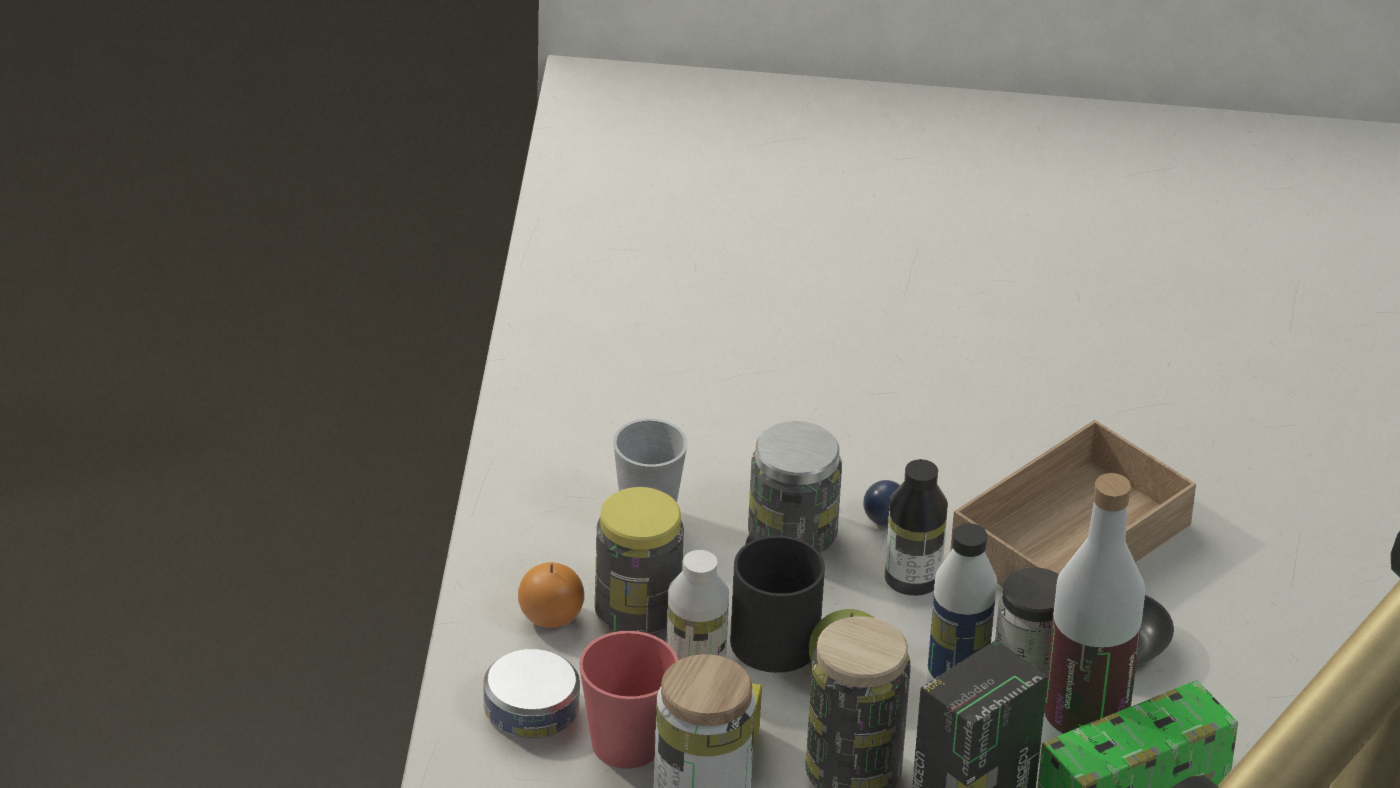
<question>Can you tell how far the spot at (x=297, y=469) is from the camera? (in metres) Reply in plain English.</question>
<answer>It's about 5.54 m away.</answer>
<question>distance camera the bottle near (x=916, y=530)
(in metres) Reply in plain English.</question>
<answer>Around 4.31 m.</answer>
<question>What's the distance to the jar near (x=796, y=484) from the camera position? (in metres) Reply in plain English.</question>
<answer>I'd estimate 4.34 m.</answer>
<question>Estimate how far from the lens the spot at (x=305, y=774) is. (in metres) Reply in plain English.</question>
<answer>5.15 m or so.</answer>
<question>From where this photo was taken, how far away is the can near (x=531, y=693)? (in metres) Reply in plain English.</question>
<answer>Depth: 4.20 m.</answer>
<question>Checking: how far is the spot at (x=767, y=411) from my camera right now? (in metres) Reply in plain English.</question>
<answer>The camera is 4.56 m from the spot at (x=767, y=411).</answer>
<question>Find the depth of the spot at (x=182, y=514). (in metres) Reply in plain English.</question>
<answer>5.47 m.</answer>
